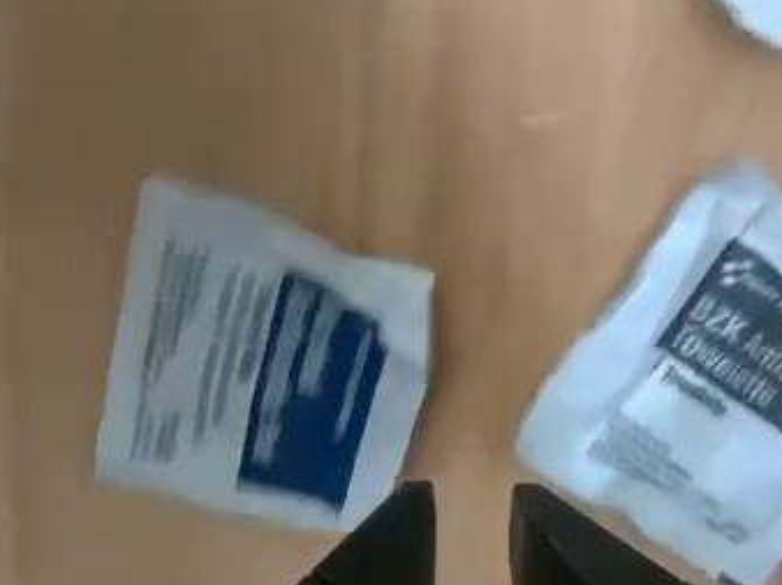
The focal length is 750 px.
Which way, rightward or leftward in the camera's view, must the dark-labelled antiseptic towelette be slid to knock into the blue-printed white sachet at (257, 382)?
leftward

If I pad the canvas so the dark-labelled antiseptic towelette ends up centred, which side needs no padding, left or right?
left

